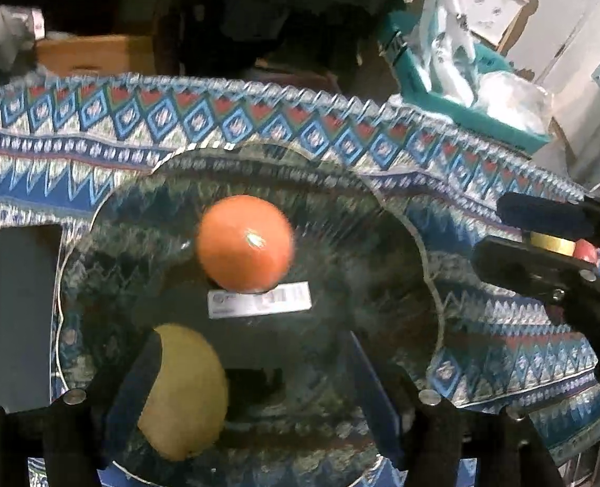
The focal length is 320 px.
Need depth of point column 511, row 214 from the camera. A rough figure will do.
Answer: 147 mm
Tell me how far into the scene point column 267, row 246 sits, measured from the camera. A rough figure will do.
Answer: 186 mm
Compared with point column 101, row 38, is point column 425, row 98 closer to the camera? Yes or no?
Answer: Yes
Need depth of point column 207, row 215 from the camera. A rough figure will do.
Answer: 190 mm
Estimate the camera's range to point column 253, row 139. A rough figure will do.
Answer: 280 mm
